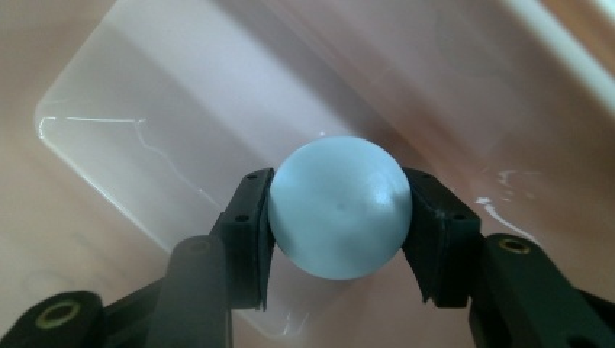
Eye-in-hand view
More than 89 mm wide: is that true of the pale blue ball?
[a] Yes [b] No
b
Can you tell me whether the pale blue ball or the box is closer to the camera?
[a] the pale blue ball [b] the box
a
